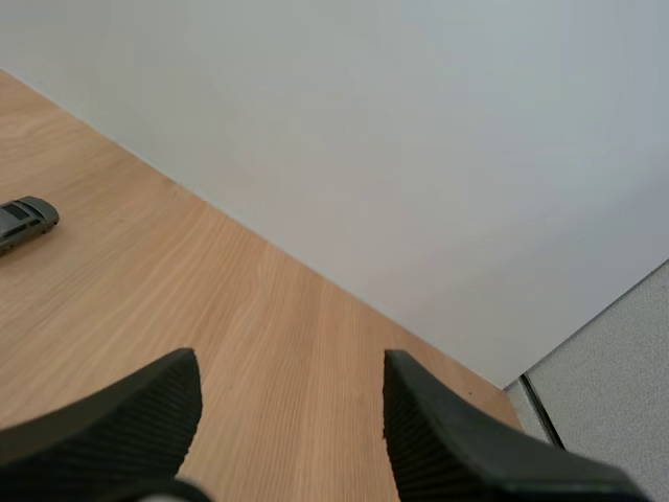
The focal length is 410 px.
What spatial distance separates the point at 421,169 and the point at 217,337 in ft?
0.912

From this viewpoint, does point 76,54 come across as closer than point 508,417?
Yes

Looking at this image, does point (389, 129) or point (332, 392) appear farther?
point (389, 129)

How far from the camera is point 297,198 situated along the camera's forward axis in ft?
1.553

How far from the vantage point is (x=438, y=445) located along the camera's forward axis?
0.243 feet

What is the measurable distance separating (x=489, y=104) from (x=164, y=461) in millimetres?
428

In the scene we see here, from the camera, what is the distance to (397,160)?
44.7 cm

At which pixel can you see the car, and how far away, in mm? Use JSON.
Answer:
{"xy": [26, 221], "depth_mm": 270}

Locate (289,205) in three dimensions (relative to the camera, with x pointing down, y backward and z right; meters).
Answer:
(-0.058, -0.478, -0.057)

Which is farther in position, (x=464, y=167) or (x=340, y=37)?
(x=464, y=167)

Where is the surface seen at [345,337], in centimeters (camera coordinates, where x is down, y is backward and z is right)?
(9.1, -44.8, 0.9)

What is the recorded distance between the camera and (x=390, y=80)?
409 mm

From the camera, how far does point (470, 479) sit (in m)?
0.061

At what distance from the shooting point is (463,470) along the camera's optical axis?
0.064 m

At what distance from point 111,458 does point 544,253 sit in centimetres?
51.2

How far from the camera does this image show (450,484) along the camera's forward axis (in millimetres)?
69

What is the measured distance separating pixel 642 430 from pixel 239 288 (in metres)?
0.446

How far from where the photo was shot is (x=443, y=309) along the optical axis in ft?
1.768
